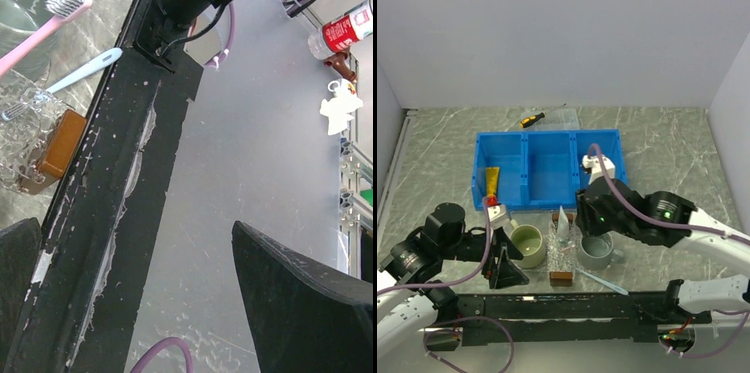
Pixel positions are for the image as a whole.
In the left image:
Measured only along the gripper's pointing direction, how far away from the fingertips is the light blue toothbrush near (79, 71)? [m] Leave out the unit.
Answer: 0.261
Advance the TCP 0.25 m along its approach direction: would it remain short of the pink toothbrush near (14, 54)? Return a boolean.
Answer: False
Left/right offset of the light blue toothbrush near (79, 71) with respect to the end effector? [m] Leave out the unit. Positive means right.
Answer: -0.075
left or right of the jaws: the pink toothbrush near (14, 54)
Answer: left
